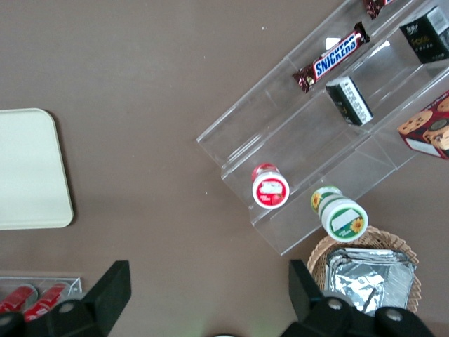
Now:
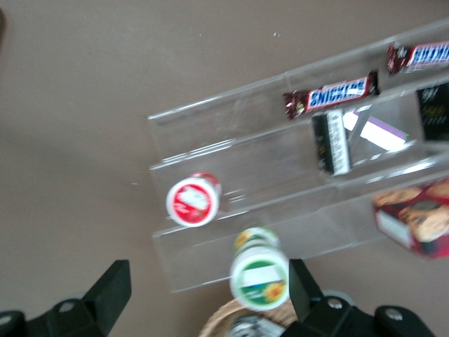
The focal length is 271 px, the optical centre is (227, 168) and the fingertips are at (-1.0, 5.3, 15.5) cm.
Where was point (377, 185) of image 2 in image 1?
[398, 117]
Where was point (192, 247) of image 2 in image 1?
[281, 220]
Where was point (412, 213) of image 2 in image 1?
[432, 134]
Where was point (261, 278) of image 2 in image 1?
[346, 220]
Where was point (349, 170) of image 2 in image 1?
[372, 117]
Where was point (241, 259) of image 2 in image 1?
[327, 214]
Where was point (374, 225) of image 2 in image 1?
[407, 146]
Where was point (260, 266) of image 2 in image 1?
[342, 213]
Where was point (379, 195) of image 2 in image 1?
[402, 125]
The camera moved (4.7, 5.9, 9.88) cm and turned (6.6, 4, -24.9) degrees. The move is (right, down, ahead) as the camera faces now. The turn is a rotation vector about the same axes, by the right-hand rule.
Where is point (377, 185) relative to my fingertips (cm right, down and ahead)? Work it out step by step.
Same point in image 1: (398, 117)
Lens distortion: small
Corrected for the turn = (398, 117) rotated by (-6.6, -4, 24.9) degrees = (372, 219)
Parallax in y = 219 - 185 = 34 px
Pixels from centre = 219 - 168 = 51 px
Depth = (focal length × move down - pixels from centre × move ahead) / parallax = (271 × 5.9 - 51 × 9.88) / 34 = (1598.9 - 503.88) / 34 = 1095.02 / 34 = 32.2 cm
Right of the camera = (x - centre x) × depth / focal length = (377 - 227) × 32.2 / 271 = 17.8 cm
Down from the camera = (y - centre y) × depth / focal length = (185 - 168) × 32.2 / 271 = 2.0 cm
From the fingertips = (right, down, depth) - fingertips = (17.8, 2.0, 32.2) - (-1.0, 5.3, 15.5) = (18.8, -3.3, 16.7) cm
Would the fingertips close on that exact spot? no
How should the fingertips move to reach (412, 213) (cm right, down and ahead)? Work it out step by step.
Same point in image 1: (432, 134)
Lens distortion: small
Corrected for the turn = (432, 134) rotated by (-6.6, -4, 24.9) degrees = (395, 247)
Parallax in y = 247 - 213 = 34 px
Pixels from centre = 247 - 168 = 79 px
Depth = (focal length × move down - pixels from centre × move ahead) / parallax = (271 × 5.9 - 79 × 9.88) / 34 = (1598.9 - 780.52) / 34 = 818.38 / 34 = 24.1 cm
Right of the camera = (x - centre x) × depth / focal length = (412 - 227) × 24.1 / 271 = 16.5 cm
Down from the camera = (y - centre y) × depth / focal length = (213 - 168) × 24.1 / 271 = 4.0 cm
From the fingertips = (right, down, depth) - fingertips = (16.5, 4.0, 24.1) - (-1.0, 5.3, 15.5) = (17.5, -1.3, 8.6) cm
Would the fingertips close on that exact spot? no
